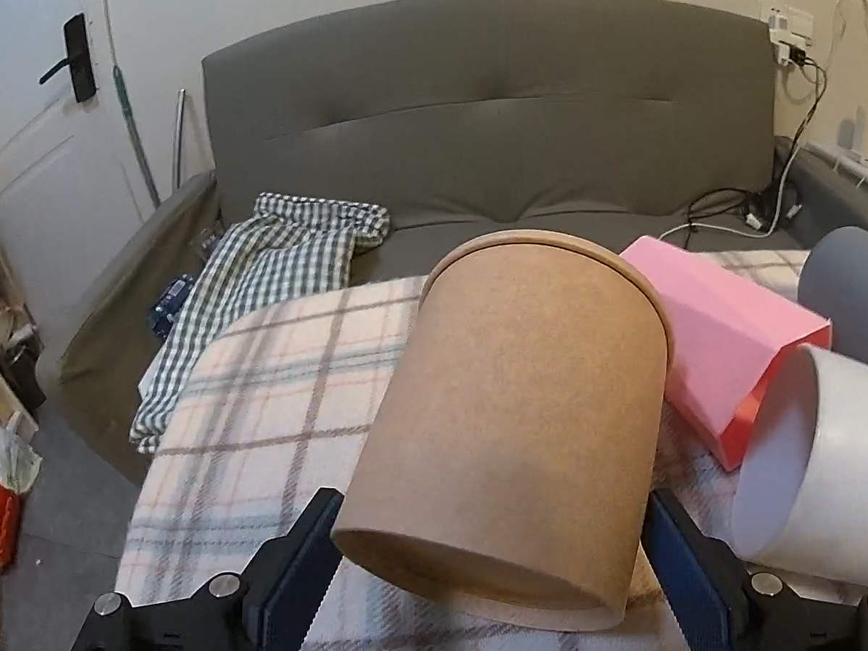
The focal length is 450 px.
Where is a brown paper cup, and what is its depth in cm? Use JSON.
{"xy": [518, 432], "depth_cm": 8.6}
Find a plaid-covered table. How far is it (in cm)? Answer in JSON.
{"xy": [279, 374], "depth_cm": 21.2}
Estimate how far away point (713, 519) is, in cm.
14.2
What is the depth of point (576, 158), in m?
0.740
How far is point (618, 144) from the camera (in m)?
0.724
